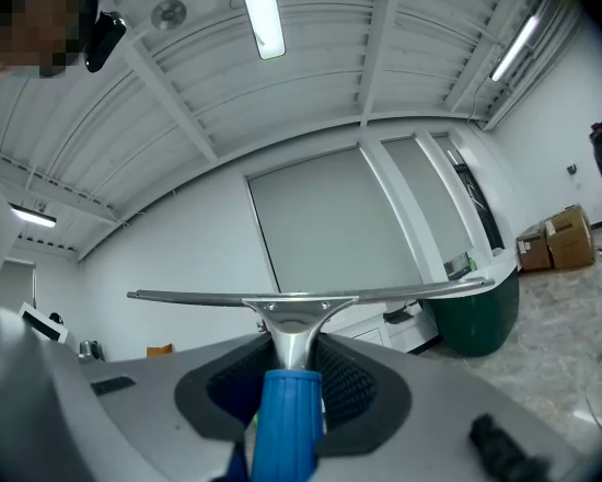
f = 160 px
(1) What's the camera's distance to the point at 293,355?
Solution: 8 cm
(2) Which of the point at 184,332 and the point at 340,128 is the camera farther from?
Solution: the point at 340,128
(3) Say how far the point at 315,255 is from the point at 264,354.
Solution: 173 cm
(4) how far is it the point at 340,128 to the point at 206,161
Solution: 179 cm
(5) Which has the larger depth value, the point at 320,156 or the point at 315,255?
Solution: the point at 320,156
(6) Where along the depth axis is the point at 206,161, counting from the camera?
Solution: 175 cm
